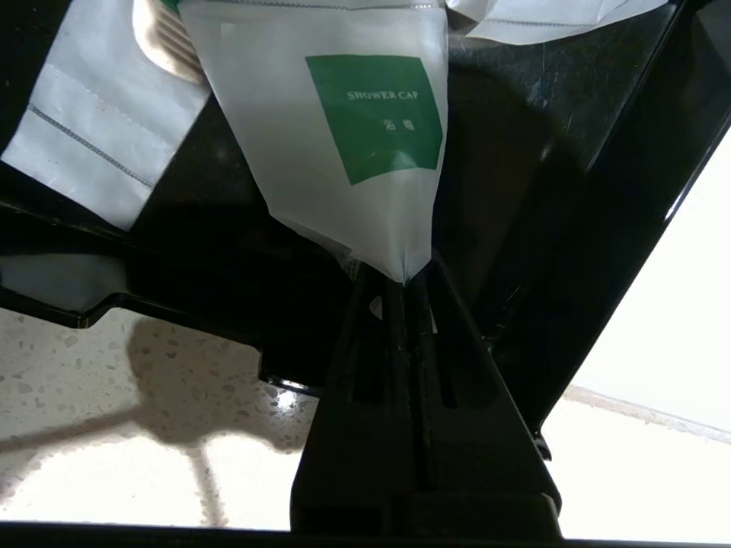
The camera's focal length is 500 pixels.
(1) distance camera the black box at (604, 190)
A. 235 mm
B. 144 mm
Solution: B
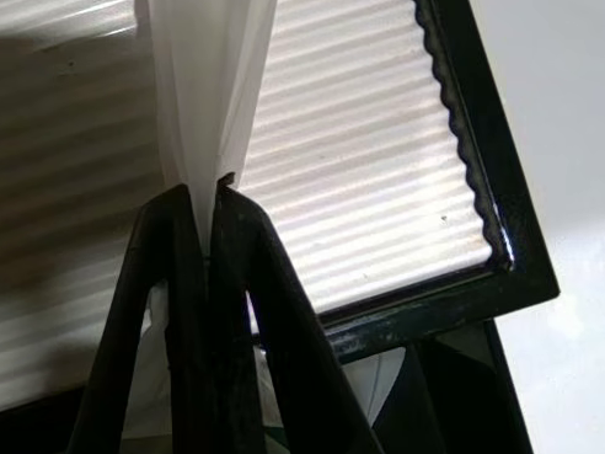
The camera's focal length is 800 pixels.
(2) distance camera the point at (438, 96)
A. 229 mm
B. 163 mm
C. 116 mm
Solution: B
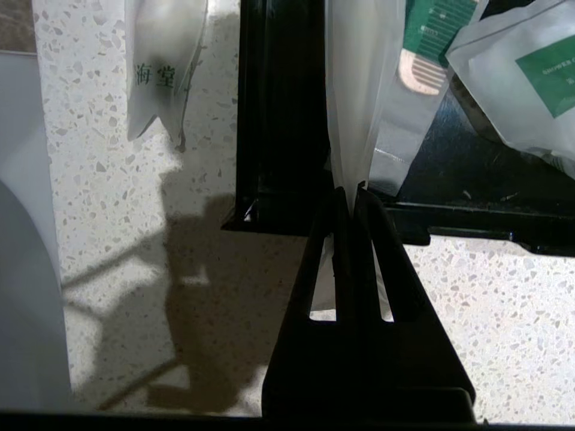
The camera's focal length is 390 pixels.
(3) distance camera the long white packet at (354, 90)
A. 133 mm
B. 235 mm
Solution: A
